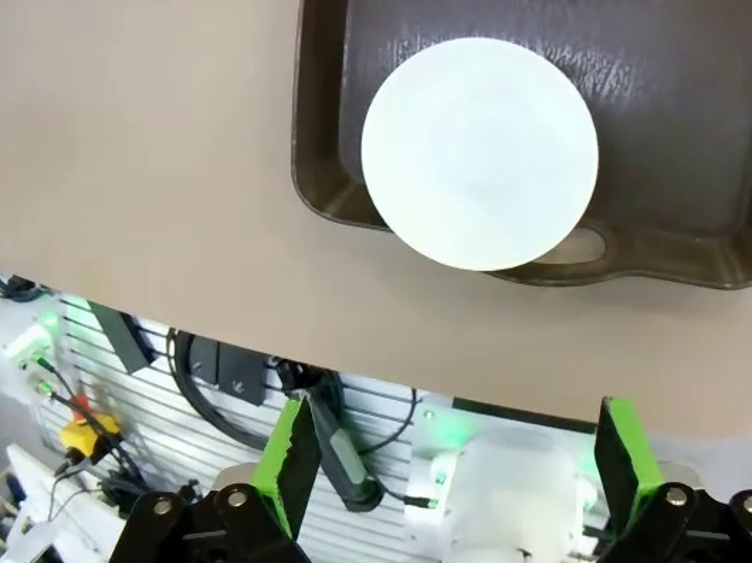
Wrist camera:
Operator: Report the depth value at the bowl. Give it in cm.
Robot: Around 23.7 cm.
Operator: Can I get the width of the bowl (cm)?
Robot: Around 11.3 cm, I'd say.
